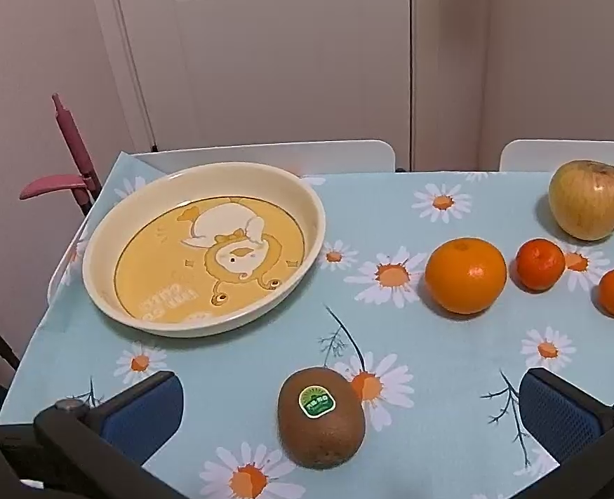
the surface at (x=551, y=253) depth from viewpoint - 14.2 in
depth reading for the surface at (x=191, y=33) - 50.9 in
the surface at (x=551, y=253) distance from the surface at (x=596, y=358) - 3.4 in
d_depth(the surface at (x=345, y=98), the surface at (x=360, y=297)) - 39.4 in
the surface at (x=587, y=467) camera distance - 2.7 in
